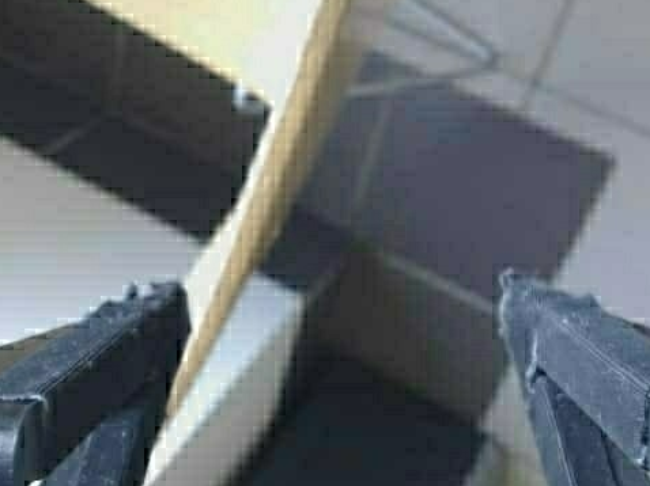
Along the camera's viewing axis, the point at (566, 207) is 1032 millimeters out.
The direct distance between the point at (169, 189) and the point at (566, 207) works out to 499 millimeters.
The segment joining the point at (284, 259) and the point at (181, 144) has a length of 244 millimeters.
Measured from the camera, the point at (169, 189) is 1139 millimeters away.
